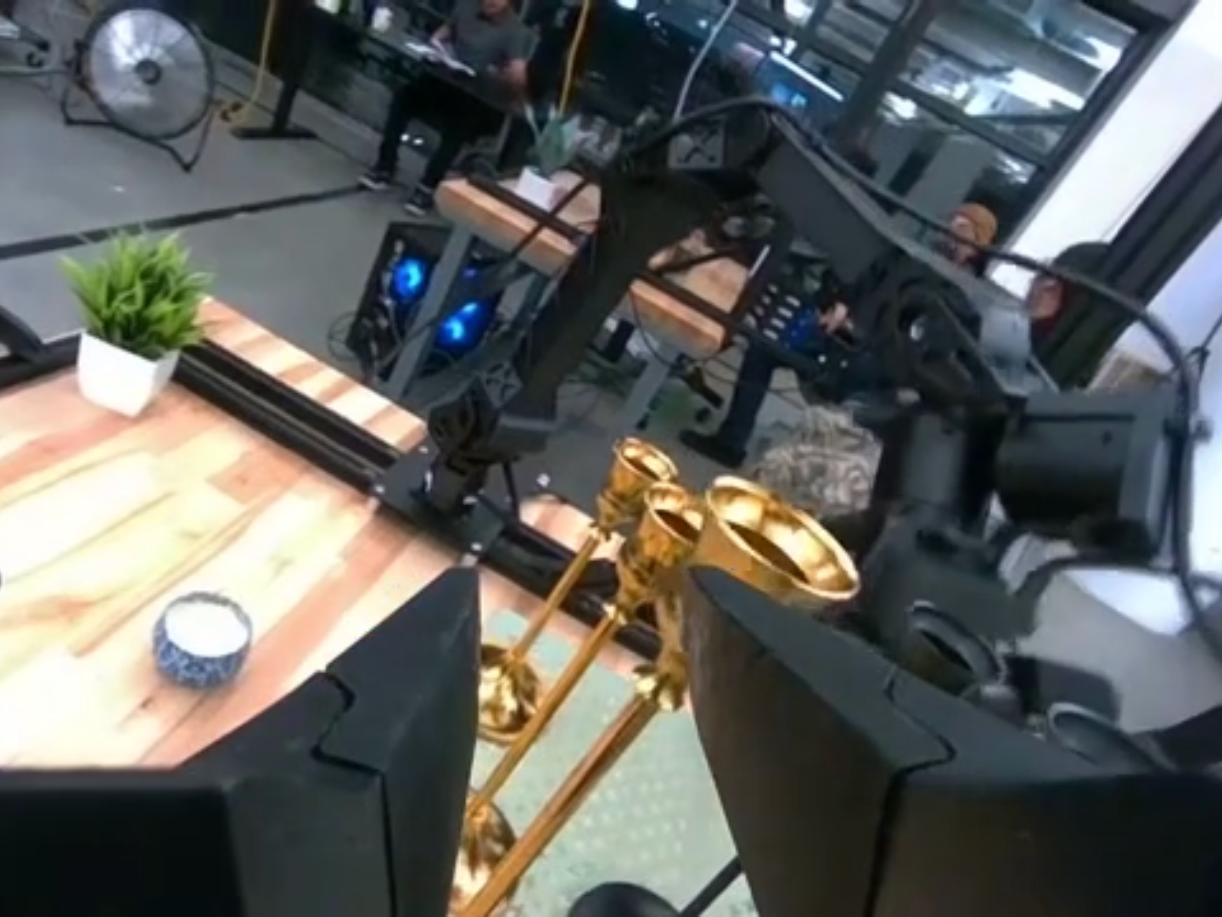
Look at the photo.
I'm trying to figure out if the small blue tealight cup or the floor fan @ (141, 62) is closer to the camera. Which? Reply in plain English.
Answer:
The small blue tealight cup is the nearer one.
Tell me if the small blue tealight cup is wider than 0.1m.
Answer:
no
